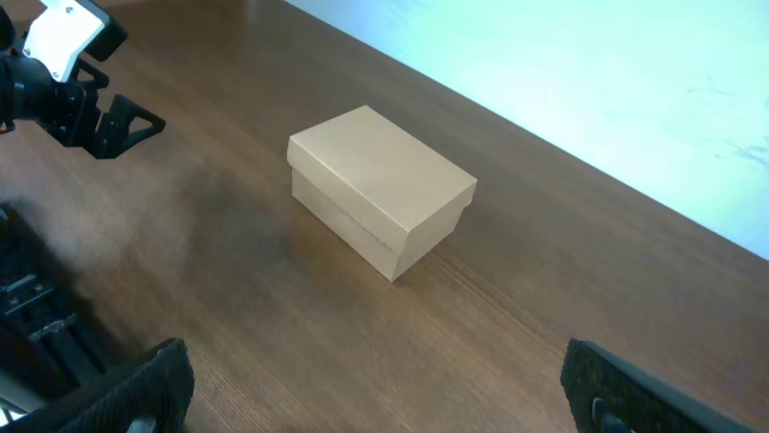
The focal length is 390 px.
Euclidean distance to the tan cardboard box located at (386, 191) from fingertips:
35.0 cm
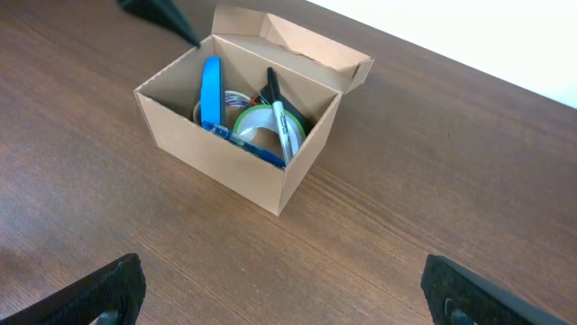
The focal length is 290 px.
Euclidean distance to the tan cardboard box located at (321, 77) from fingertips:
32.3 cm
